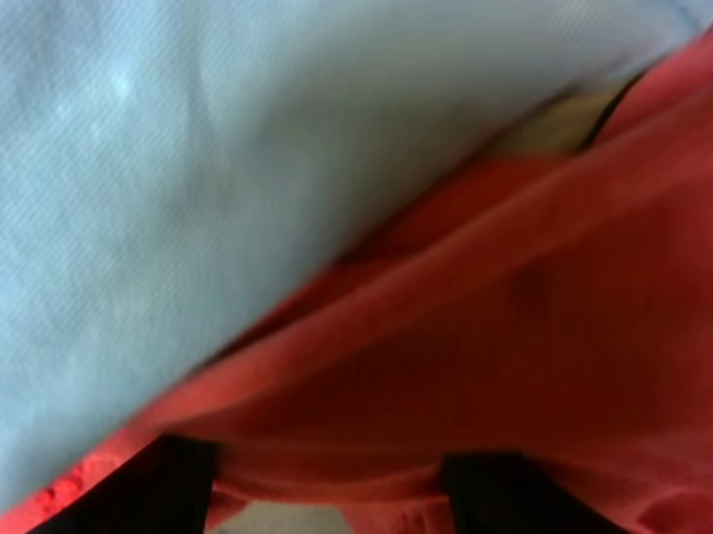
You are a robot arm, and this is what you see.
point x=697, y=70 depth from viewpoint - 9 centimetres
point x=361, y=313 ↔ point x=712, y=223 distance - 7 centimetres
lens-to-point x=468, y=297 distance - 9 centimetres
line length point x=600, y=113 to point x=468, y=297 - 4 centimetres
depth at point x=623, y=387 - 10 centimetres
